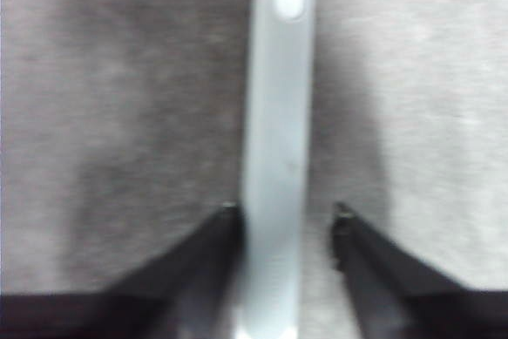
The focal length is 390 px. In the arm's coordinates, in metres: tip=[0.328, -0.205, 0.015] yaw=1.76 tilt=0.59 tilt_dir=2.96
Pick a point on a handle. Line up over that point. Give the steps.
Handle: at (279, 145)
Where the gripper would land: (285, 216)
Gap right in the picture ≈ -0.006 m
Gap up in the picture ≈ 0.022 m
Picture right, in the arm's axes = (cos(yaw), sin(yaw)) = (cos(1.76), sin(1.76)) = (-0.188, 0.982)
Picture up, in the arm's axes = (-sin(yaw), cos(yaw)) = (-0.982, -0.188)
Move = gap right × picture right + gap up × picture up = -0.006 × (-0.188, 0.982) + 0.022 × (-0.982, -0.188) = (-0.020, -0.010) m
New position = tip + move = (0.328, -0.205) + (-0.020, -0.010) = (0.308, -0.215) m
Length of the move = √((-0.020)² + (-0.010)²) = 0.022 m
Lined up already (within 0.02 m)? 0.022 ≥ 0.02, so no
